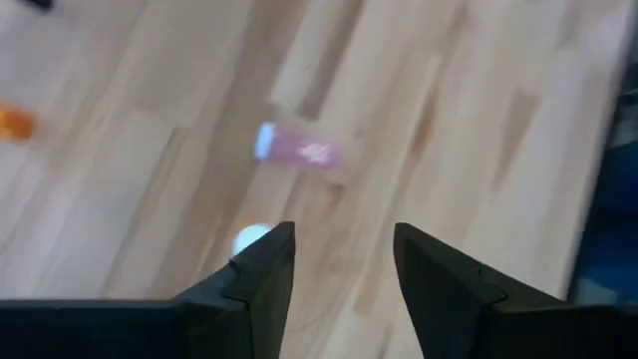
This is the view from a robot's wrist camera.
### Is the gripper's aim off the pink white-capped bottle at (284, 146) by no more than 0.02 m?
Nope

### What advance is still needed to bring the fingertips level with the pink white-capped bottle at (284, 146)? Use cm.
Approx. 15.8 cm

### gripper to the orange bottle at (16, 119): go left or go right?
Left

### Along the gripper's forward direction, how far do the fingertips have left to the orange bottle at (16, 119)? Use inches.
Approx. 4.3 in

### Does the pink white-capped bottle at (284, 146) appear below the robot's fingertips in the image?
Nope

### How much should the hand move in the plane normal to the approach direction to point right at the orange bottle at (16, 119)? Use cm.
20.5 cm left and 2.4 cm up

